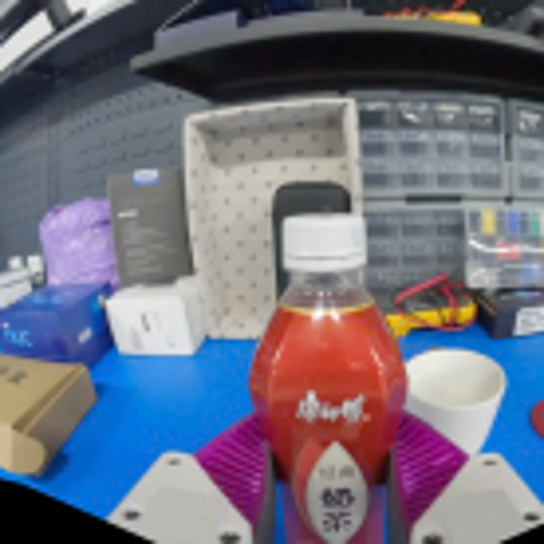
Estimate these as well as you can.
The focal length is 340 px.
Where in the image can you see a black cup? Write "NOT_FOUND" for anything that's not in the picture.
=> NOT_FOUND
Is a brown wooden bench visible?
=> Nope.
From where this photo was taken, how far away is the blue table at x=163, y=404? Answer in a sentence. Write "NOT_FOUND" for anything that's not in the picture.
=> It's roughly 38.5cm from the lens.
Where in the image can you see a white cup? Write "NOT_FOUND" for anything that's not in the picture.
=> x=455, y=396
